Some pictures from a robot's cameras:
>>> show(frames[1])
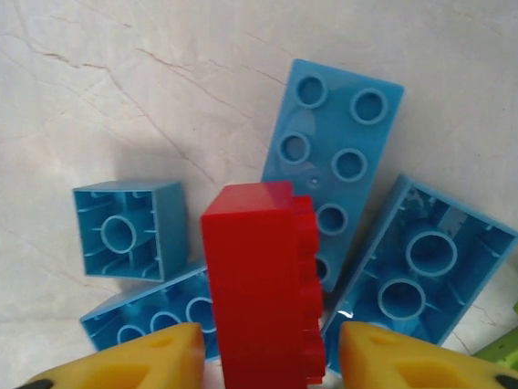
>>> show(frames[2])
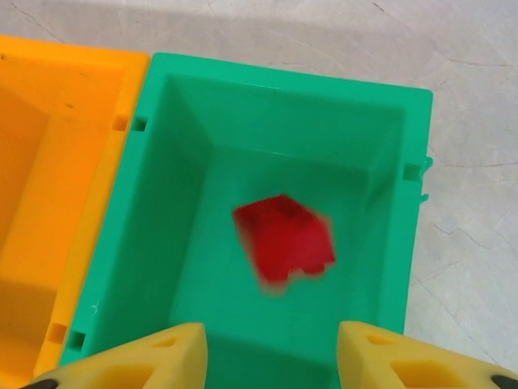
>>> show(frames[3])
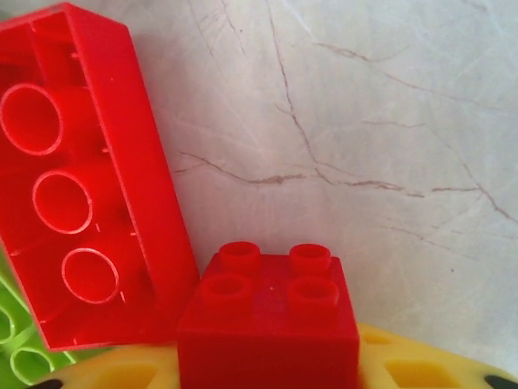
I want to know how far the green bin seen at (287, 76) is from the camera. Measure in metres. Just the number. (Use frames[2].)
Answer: 0.150
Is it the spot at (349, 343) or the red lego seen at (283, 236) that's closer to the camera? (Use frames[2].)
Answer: spot at (349, 343)
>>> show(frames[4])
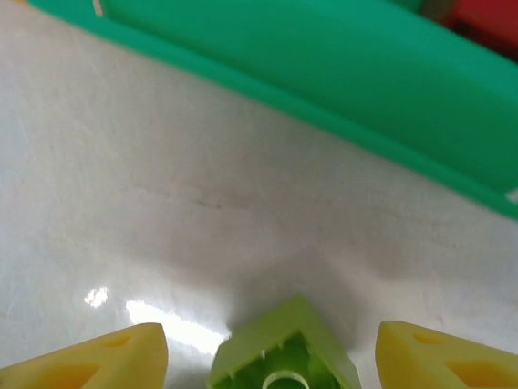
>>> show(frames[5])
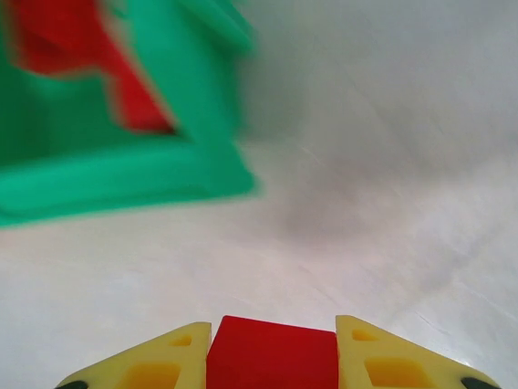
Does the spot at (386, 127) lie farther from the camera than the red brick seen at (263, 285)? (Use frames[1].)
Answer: yes
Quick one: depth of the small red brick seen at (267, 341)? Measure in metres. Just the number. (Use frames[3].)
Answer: 0.060
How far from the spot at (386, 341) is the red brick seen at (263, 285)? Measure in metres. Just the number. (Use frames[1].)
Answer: 0.030
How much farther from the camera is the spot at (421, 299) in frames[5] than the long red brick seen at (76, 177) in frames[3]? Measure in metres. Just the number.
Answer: 0.071
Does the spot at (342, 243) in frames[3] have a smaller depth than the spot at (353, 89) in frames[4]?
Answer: no
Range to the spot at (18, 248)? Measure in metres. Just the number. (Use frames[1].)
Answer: 0.163
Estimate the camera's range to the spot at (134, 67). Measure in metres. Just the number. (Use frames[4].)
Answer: 0.104
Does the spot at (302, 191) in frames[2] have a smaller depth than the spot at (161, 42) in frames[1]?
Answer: no
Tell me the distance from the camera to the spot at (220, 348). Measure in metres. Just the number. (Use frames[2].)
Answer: 0.198
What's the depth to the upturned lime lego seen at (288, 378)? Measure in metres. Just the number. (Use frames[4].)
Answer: 0.094
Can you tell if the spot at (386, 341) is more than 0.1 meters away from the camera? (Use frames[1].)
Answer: no
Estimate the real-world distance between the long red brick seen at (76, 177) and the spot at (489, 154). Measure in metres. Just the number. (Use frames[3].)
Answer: 0.084
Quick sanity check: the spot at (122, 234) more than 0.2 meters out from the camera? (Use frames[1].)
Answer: no
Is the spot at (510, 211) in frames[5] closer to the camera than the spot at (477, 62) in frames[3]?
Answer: no
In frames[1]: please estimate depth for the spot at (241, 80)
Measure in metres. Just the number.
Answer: 0.124
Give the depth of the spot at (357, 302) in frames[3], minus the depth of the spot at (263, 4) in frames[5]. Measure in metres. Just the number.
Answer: -0.050
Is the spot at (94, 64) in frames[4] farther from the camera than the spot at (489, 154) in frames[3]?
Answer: yes
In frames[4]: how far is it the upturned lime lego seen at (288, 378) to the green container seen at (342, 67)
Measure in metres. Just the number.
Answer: 0.078
